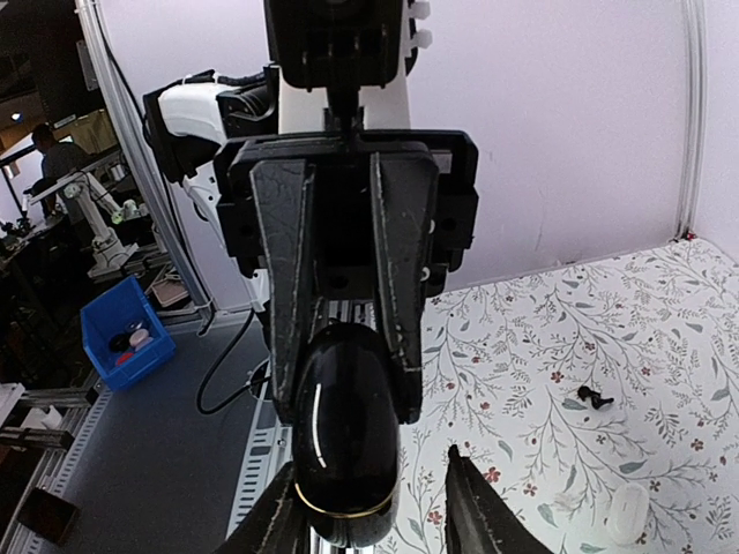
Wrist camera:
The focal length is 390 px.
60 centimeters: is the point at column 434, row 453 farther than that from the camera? nope
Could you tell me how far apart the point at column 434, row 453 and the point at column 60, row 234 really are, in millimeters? Approximately 3812 millimeters.
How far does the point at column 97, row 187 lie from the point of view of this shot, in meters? 0.993 meters.
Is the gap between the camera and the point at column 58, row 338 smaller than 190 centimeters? nope
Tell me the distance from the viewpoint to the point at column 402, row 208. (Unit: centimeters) I'd estimate 11.3 centimeters.
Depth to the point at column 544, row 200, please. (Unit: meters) The depth is 0.655 meters.
